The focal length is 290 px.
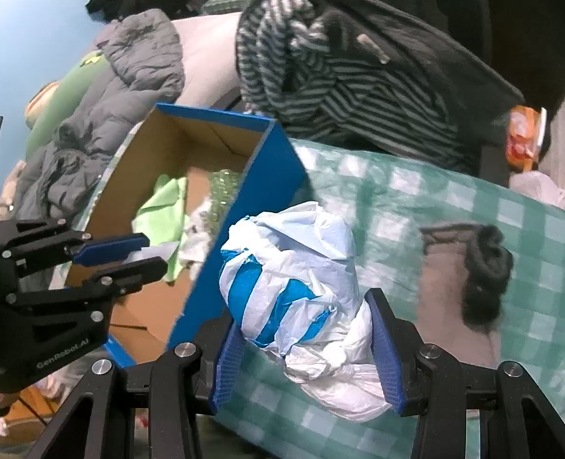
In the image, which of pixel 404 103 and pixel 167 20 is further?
pixel 167 20

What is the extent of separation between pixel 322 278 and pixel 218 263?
18.8 cm

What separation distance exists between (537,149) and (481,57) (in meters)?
0.491

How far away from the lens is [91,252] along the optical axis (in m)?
0.166

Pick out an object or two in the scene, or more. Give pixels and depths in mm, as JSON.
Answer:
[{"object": "orange packet", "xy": [525, 137], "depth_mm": 591}, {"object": "open box", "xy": [206, 144], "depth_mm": 446}]

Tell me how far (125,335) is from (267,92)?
1.565 ft

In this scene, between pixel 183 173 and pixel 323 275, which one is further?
pixel 183 173

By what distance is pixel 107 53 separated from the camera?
3.274 ft

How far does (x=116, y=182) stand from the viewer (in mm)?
373

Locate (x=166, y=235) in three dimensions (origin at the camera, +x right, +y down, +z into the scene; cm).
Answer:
(-16.7, 0.9, 39.8)

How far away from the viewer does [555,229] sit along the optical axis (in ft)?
0.779

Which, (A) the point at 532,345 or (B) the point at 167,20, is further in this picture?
(B) the point at 167,20

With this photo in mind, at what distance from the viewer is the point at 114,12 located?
4.403 ft

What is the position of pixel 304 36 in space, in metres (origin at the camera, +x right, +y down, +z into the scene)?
(0.029, -0.297, 0.378)

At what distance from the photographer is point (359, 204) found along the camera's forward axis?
0.339m

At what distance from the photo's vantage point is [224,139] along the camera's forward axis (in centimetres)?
39.4

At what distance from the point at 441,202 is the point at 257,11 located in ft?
1.391

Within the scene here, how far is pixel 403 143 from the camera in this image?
1.690 feet
